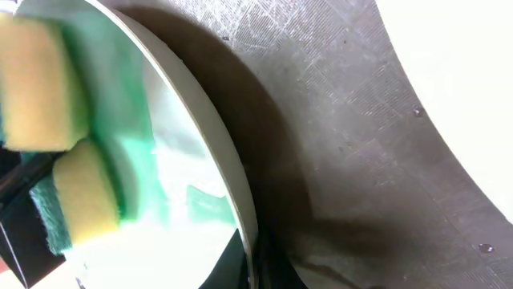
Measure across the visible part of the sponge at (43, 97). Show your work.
True span ≈ 5.7 cm
Edge pixels: (41, 21), (46, 151)
Apparent span = √((46 − 41)² + (151 − 21)²) = 130 px
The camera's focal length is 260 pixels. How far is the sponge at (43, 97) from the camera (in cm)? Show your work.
Depth = focal length × true span ÷ apparent span = 260 × 5.7 ÷ 130 = 11.4 cm
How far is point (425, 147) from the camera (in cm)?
6.0
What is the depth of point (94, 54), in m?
0.12
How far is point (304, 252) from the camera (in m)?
0.09
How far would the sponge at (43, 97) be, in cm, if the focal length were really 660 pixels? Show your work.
Depth = focal length × true span ÷ apparent span = 660 × 5.7 ÷ 130 = 28.9 cm
